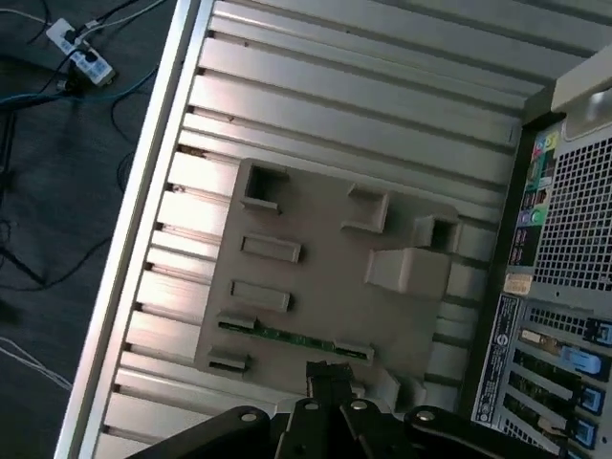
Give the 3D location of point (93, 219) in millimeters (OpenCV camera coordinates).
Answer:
(-666, -49, 1188)

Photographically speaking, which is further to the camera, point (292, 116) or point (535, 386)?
point (292, 116)

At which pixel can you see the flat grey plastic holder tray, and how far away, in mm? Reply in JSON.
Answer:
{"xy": [316, 258], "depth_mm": 360}

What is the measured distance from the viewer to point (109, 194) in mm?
1193

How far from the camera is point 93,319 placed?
1.173 feet

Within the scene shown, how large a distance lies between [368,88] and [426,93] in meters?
0.058

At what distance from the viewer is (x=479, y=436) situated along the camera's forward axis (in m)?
0.103

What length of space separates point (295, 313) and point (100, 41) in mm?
1280

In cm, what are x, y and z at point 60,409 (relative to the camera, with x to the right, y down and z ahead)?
(-75.8, 54.4, 116.6)

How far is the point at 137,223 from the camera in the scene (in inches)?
14.47

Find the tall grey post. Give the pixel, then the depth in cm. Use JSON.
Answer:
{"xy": [405, 269], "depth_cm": 22.6}

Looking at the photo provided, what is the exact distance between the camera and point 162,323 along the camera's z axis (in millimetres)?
362

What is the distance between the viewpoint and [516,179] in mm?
357

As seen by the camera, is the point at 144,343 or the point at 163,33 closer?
the point at 144,343

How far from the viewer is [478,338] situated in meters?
0.355

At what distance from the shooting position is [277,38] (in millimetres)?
376

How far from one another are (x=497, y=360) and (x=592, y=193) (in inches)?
6.62

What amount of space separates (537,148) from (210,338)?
353 mm

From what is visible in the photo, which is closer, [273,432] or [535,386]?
[273,432]
